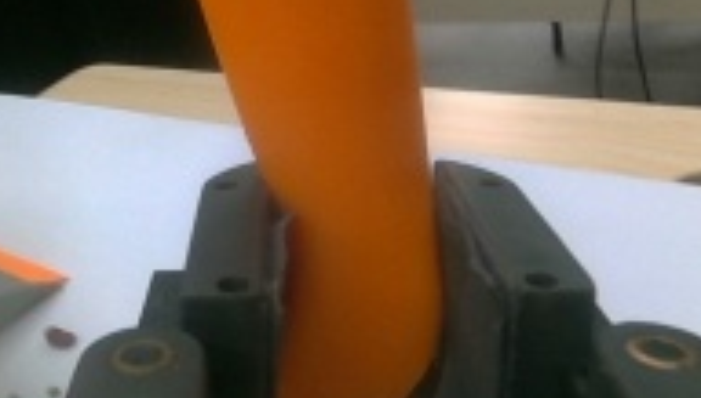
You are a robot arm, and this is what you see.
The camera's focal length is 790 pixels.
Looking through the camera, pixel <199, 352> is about 69mm away.
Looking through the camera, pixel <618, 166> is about 421mm away.
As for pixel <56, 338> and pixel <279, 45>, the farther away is pixel <56, 338>.
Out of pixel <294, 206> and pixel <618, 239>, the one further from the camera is pixel <618, 239>.
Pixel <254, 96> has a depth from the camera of 88mm.
